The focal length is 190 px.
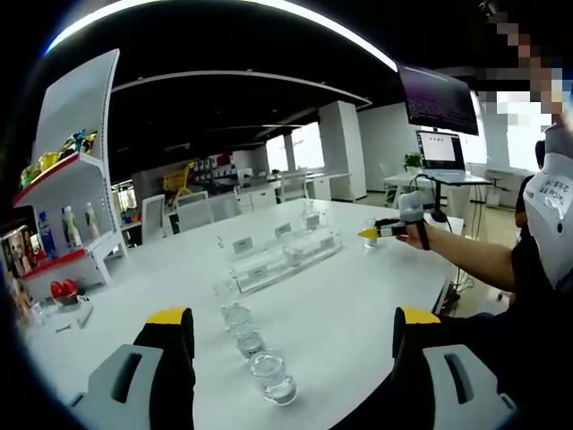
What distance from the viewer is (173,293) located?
42.3cm

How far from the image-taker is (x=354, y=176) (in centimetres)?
442.1

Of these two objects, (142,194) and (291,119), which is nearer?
(142,194)

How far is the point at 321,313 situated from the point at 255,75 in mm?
3380

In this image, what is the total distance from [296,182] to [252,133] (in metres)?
3.52

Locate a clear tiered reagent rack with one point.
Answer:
[282, 255]

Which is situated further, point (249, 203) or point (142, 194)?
point (142, 194)

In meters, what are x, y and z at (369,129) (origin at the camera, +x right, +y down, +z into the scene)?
(2.227, -2.578, 4.741)

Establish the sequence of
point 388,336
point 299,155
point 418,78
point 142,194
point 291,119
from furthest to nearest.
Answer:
point 299,155
point 291,119
point 142,194
point 418,78
point 388,336

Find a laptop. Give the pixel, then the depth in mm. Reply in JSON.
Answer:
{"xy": [441, 150], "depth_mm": 773}

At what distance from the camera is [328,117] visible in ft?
14.13

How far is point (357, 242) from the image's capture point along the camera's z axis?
24.00 inches

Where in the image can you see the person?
(546,242)

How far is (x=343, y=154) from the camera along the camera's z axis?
14.100ft

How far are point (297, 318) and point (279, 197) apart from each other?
2739 mm

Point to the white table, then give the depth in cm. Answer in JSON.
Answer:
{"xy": [358, 296], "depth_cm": 35.1}

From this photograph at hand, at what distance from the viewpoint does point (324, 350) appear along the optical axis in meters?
0.24

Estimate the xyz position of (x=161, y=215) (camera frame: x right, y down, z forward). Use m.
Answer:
(-1.201, -0.030, 1.447)

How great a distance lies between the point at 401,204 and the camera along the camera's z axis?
1.395 feet

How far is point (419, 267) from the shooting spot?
39.1cm

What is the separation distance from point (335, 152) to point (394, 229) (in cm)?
444.7
